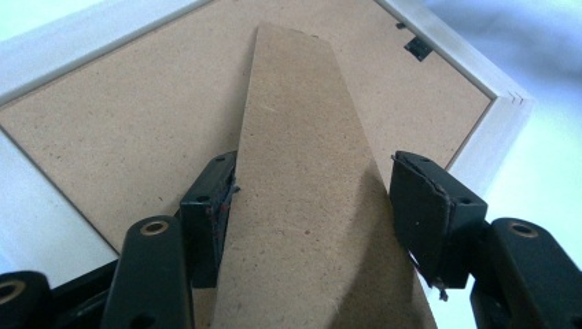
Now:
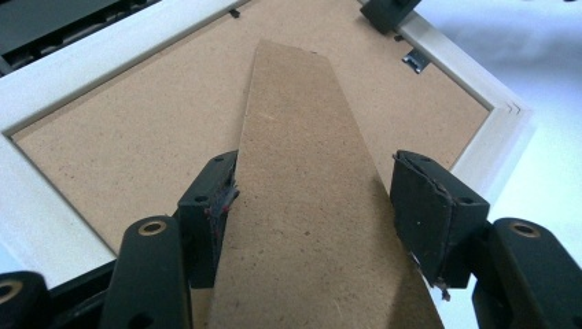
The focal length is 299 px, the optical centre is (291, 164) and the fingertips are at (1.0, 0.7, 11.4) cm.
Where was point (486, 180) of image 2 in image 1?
[492, 167]
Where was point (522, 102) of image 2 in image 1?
[524, 92]
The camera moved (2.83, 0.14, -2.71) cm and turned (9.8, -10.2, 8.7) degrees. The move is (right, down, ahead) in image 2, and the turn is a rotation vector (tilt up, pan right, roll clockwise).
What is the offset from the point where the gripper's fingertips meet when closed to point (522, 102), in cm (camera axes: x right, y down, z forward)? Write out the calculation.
In image 1: (524, 92)
Lens distortion: small
Without the rotation = (524, 92) rotated by (-9.8, 10.2, -8.7) degrees = (599, 94)
Disparity in x = 599 - 522 = 77 px
Pixels from centre = 599 - 291 = 308 px
Depth = (focal length × move right - pixels from centre × move ahead) / disparity = (299 × 2.83 - 308 × (-2.71)) / 77 = (846.17 - (-834.68)) / 77 = 1680.85 / 77 = 21.8 cm
Right of the camera ≈ 17.1 cm
Down from the camera ≈ -4.6 cm
From the fingertips = (right, down, depth) - fingertips = (17.1, -4.6, 21.8) - (1.0, 0.7, 11.4) = (16.1, -5.3, 10.4) cm
If I closed now, would that point be between the fingertips? no
